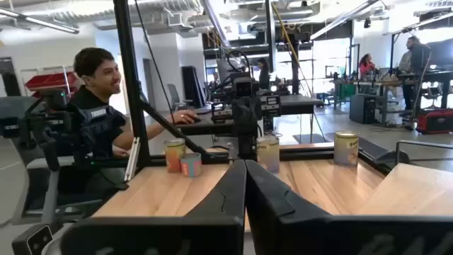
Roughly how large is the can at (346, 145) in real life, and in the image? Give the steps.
Physical size ≈ 9.9 cm
Edges: (346, 131), (346, 164)
Size in pixels = 164 - 131 = 33 px
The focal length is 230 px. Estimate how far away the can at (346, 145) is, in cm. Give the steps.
Distance = focal length × physical size / size in pixels = 230 × 9.9 / 33 = 69.0 cm
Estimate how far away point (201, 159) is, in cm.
79.1
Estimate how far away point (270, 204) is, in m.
0.068
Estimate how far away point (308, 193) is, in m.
0.553
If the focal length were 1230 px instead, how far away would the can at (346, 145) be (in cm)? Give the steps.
Distance = focal length × physical size / size in pixels = 1230 × 9.9 / 33 = 369.0 cm
